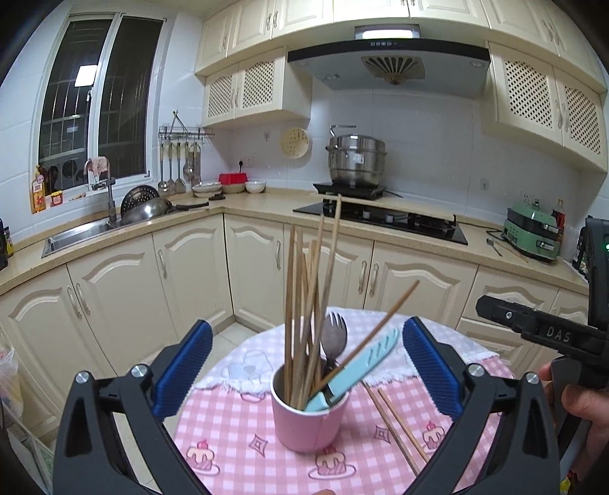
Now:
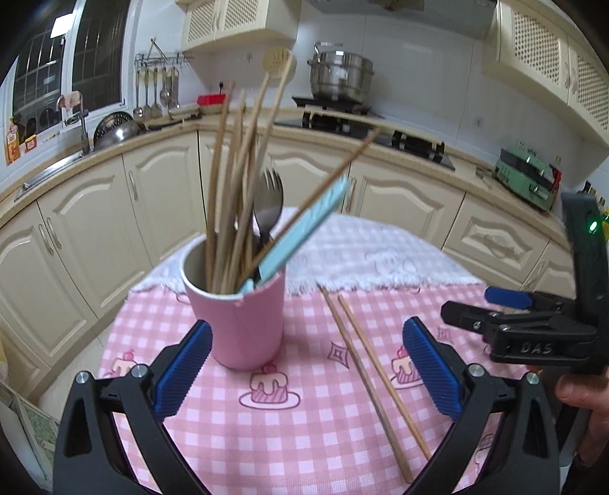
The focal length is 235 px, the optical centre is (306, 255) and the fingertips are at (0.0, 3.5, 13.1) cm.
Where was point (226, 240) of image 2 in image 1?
[302, 365]
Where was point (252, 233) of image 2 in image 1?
[320, 358]
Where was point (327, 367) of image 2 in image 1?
[374, 444]
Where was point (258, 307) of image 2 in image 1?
[334, 416]
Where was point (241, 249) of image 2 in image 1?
[313, 371]
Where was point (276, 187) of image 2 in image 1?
[340, 326]
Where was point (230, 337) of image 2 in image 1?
[308, 436]
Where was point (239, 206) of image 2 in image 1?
[309, 338]
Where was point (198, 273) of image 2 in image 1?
[279, 389]
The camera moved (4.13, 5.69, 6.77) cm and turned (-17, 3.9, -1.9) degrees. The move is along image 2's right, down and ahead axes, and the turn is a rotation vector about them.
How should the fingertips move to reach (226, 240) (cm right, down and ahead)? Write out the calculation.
Match in image 1: (302, 365)
Lens distortion: small
Without the rotation = (302, 365) rotated by (17, -3.9, 1.9) degrees = (285, 288)
Parallax in x = 285 − 226 = 59 px
Pixels from centre = 285 − 306 = -21 px
Depth = (focal length × move right − pixels from centre × move ahead) ÷ parallax = (235 × 4.13 − (-21) × 6.77) ÷ 59 = (970.55 − (-142.17)) ÷ 59 = 1112.72 ÷ 59 = 18.9 cm
Right of the camera ≈ -6.7 cm
Down from the camera ≈ -1.2 cm
From the fingertips = (right, down, depth) − fingertips = (-6.7, -1.2, 18.9) − (0.0, 3.5, 13.1) = (-6.7, -4.7, 5.8) cm
Between the fingers? no
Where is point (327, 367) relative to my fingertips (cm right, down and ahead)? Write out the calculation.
Match in image 1: (374, 444)
Lens distortion: too large to triangulate
Depth by eye ≈ 21.5 cm
Right of the camera ≈ 2.0 cm
Down from the camera ≈ 11.2 cm
From the fingertips = (right, down, depth) − fingertips = (2.0, 11.2, 21.5) − (0.0, 3.5, 13.1) = (2.0, 7.7, 8.4) cm
Between the fingers? no
